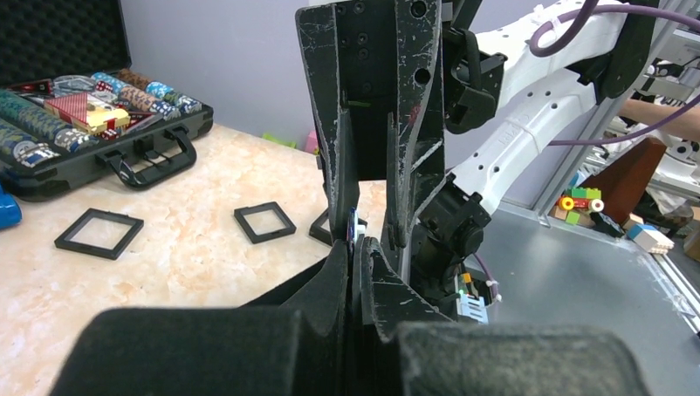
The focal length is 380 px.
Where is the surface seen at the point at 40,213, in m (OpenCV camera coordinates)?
(-0.391, 0.019, 0.479)

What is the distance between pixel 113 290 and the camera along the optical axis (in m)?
0.419

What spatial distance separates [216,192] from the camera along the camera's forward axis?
1.981ft

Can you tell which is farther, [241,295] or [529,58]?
[241,295]

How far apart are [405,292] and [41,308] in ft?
1.462

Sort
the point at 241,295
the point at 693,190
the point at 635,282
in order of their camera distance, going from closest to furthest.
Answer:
the point at 241,295, the point at 635,282, the point at 693,190

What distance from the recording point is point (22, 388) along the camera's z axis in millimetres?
325

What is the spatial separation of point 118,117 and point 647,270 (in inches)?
39.59

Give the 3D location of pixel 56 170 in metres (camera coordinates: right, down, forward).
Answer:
(-0.375, -0.035, 0.483)

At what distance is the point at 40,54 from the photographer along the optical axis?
0.610m

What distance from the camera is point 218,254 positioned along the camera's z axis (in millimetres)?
501

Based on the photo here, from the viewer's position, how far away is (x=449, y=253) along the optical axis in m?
0.502

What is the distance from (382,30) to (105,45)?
71.9 cm

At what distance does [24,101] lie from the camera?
0.553 meters

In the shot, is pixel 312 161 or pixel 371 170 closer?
pixel 371 170

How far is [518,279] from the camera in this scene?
615 mm

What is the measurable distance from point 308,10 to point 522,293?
1.818 ft

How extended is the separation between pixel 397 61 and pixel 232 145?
0.602 m

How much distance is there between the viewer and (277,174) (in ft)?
2.265

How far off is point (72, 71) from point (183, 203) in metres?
0.348

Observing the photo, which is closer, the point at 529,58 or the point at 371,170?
the point at 371,170

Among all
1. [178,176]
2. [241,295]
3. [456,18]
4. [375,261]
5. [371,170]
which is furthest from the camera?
[178,176]

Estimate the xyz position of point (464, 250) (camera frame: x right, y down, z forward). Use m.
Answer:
(0.146, 0.067, 0.476)
